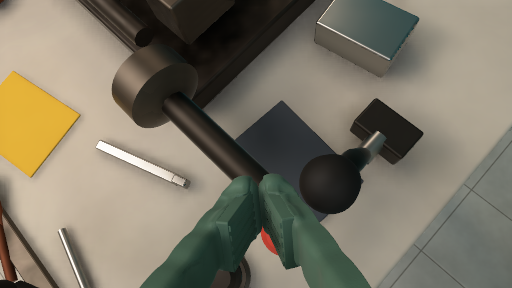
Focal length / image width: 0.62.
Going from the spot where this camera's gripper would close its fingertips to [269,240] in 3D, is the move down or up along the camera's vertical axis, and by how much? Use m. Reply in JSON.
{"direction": "down", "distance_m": 0.034}

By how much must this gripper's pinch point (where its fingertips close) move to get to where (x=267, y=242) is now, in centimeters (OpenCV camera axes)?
(0.5, 3.6, 4.2)

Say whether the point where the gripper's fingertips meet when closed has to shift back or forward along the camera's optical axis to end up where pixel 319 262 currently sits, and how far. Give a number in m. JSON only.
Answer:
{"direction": "back", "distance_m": 0.065}

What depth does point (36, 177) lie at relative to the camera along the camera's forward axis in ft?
1.742

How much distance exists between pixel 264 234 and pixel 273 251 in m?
0.013

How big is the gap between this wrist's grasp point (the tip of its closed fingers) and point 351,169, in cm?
8.6

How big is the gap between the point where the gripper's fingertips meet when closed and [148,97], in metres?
0.242

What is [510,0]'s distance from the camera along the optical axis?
1.744 ft

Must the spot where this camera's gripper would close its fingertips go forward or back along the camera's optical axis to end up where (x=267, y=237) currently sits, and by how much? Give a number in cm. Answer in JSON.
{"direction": "forward", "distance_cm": 4.1}

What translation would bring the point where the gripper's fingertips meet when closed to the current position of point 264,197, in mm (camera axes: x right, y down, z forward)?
(1, -5, -17)

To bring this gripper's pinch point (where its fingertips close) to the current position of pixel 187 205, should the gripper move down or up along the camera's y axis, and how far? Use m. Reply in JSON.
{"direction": "down", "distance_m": 0.063}

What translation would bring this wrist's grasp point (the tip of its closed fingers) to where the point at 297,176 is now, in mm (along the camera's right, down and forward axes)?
(59, 18, 304)

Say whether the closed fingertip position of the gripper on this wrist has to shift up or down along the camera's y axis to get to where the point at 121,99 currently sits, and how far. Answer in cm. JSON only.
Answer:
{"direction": "up", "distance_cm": 8.3}

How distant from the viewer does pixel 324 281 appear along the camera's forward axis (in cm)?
10.2

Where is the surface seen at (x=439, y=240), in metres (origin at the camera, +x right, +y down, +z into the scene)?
(0.656, 0.345, 1.145)

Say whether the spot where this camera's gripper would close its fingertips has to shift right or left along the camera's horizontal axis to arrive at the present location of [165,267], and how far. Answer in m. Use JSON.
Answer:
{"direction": "left", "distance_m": 0.034}

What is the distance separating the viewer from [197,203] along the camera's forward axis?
1.602ft

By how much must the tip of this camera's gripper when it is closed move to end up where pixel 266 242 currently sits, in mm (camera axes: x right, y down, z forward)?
(4, 36, 43)
